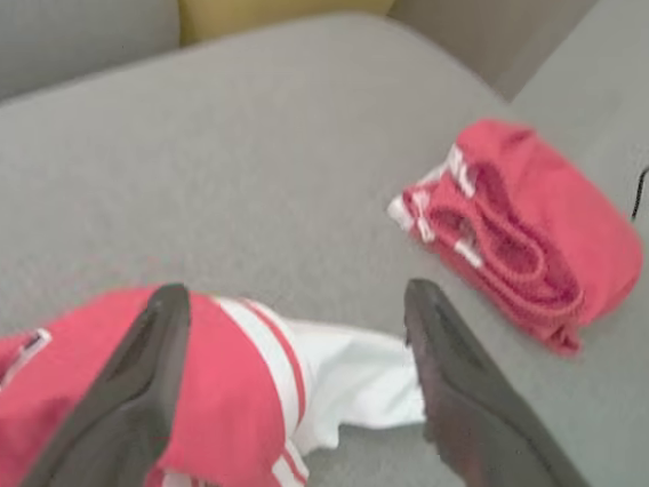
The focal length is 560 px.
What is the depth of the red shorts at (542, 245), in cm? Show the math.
Actual size ~ 14.2 cm
Endpoints: (445, 159), (614, 308)
Apparent size = sqrt((614 - 445)**2 + (308 - 159)**2) = 225 px
Depth = focal length * actual size / apparent size = 560 * 14.2 / 225 = 35.3 cm
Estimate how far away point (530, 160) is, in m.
0.399
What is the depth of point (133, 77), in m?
0.392
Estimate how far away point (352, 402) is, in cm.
24.6
